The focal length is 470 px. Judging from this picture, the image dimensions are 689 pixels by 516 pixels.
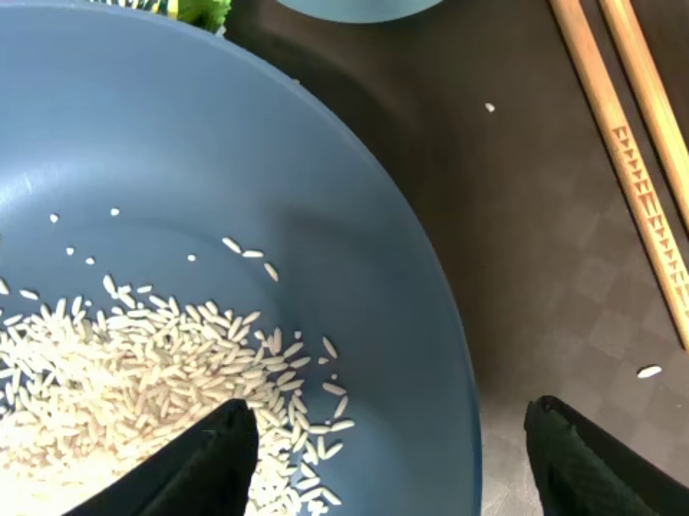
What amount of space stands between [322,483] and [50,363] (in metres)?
0.09

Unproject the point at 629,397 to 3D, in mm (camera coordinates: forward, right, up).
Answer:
(131, 85, -42)

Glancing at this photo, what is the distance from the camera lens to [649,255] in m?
0.14

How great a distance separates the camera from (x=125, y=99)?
129 millimetres

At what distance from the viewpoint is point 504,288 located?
0.459 ft

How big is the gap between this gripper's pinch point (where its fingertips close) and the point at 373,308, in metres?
0.04

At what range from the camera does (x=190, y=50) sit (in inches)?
4.37

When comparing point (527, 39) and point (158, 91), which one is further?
point (527, 39)

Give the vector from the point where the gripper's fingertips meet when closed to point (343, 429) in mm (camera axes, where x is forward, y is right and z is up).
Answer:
(42, -8, -16)

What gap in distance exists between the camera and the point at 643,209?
0.14 m

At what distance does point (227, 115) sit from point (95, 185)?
0.184 ft

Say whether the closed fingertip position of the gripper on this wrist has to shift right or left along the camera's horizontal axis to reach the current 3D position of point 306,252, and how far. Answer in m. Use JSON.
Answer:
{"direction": "left", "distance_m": 0.019}

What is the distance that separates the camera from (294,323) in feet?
0.47

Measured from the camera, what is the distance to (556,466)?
0.250ft

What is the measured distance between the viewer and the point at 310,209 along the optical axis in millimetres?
133

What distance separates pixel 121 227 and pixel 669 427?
178 mm

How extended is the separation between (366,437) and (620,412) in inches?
3.00

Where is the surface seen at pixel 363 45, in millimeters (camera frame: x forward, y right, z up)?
(156, 7, 71)

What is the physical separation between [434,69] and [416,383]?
101mm

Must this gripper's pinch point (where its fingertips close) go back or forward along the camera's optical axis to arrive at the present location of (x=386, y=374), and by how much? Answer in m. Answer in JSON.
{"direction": "forward", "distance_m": 0.033}

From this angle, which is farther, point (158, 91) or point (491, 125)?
point (491, 125)

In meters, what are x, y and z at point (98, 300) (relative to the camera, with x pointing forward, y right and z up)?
(0.150, -0.075, -0.013)

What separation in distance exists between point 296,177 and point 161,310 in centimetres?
6.1

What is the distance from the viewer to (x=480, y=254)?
14.2cm
